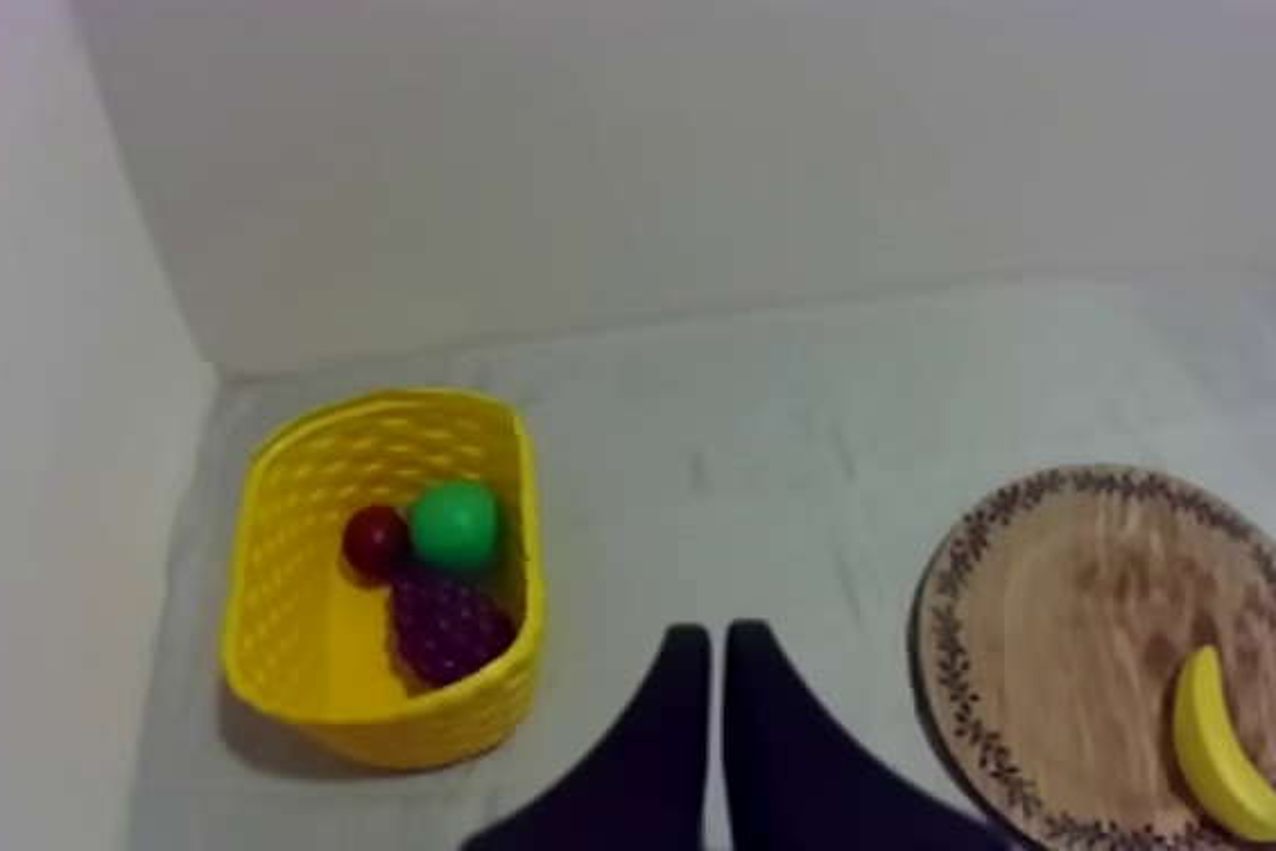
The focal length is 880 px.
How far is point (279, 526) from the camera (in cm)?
50.7
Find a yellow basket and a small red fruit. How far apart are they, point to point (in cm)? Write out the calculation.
Yellow basket: at (372, 447), depth ≈ 55.3 cm
Small red fruit: at (376, 539), depth ≈ 55.2 cm
Difference across the image ≈ 6.2 cm
Depth difference = 55.3 − 55.2 = 0.1 cm
Distance = √(difference across the image² + depth difference²) = √(6.2² + 0.1²) = 6.2 cm
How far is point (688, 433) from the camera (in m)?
0.672
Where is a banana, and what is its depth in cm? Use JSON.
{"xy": [1227, 784], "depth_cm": 42.0}
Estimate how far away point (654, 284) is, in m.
0.736
